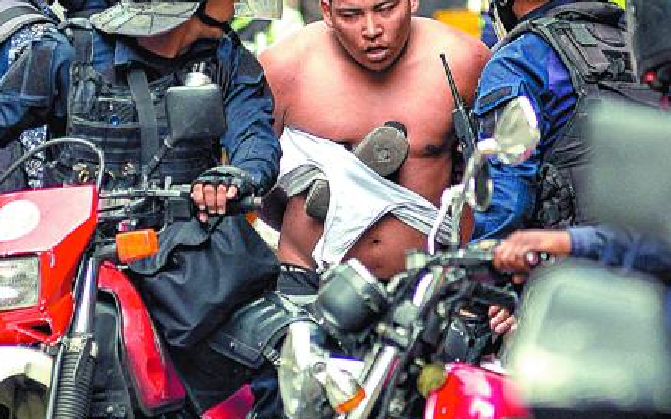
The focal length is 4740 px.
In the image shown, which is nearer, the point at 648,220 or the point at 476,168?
the point at 648,220

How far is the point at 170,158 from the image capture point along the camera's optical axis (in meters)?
11.3

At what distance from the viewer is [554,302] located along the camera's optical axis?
642 cm

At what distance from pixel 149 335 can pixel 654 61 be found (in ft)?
6.94

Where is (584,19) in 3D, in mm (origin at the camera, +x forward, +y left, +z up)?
(11729, -616, 470)

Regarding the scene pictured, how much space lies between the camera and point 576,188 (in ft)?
37.0

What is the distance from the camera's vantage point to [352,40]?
12.5m

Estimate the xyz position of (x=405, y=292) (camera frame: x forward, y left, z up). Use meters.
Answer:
(8.79, -0.13, -0.15)

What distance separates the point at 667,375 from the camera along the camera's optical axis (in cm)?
634

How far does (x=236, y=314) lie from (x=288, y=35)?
2.26 metres

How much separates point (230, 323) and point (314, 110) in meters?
1.68

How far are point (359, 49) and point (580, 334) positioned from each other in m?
6.24

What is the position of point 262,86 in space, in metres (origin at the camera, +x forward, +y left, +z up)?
(11.76, 0.18, 0.31)

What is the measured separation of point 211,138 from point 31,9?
2.54m

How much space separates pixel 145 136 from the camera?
11.3 meters

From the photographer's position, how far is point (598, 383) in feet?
20.9

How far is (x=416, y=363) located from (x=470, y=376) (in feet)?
0.61

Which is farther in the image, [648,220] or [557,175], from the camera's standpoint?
[557,175]

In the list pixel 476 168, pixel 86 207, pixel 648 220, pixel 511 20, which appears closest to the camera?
pixel 648 220

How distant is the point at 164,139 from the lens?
11.2m

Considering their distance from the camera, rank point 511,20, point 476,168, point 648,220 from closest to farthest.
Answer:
point 648,220
point 476,168
point 511,20

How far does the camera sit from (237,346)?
1095 centimetres

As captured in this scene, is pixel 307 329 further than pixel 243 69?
No
